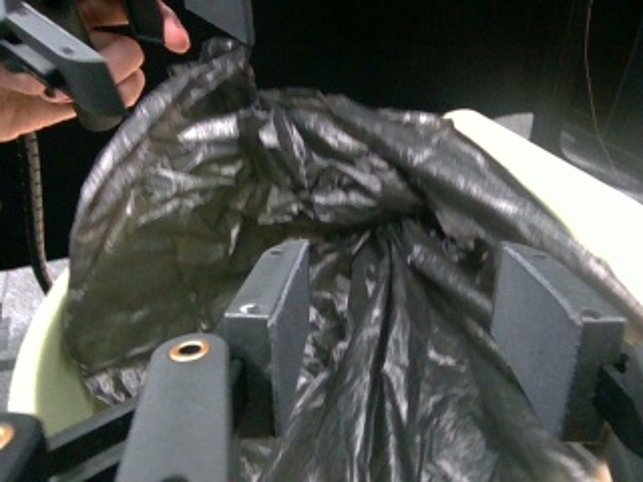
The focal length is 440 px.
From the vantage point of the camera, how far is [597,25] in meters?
1.31

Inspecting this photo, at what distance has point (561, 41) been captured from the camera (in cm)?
134.6

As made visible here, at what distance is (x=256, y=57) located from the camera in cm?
116.1

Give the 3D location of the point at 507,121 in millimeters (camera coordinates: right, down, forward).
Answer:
(719, -463, 1629)

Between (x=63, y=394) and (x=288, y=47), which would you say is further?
(x=288, y=47)

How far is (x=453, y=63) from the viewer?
138.8cm

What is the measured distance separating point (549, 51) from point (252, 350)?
168.0 cm

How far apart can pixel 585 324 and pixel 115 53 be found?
0.921 ft

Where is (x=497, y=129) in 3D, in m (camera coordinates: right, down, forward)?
(0.261, -0.166, 0.628)

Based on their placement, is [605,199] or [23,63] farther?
[605,199]

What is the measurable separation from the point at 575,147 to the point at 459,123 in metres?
1.23

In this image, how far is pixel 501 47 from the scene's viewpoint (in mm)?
1415

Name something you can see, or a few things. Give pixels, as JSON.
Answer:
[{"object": "bag", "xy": [236, 189]}]

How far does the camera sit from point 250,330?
0.231ft

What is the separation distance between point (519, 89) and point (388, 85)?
559 mm

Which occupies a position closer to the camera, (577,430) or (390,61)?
(577,430)

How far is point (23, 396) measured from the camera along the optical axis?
0.14 metres

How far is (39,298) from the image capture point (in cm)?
149.2
